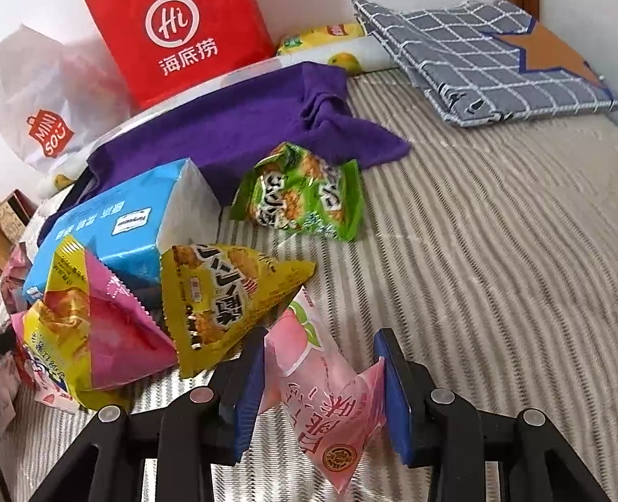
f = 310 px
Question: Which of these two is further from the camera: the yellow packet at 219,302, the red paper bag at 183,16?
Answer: The red paper bag.

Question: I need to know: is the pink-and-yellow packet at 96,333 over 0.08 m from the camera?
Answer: Yes.

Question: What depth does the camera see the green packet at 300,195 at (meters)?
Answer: 0.181 m.

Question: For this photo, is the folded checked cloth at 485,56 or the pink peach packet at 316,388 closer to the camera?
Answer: The pink peach packet.

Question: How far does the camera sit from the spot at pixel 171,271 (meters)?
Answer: 0.118 m.

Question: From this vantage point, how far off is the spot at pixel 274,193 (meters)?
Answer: 0.184 m.

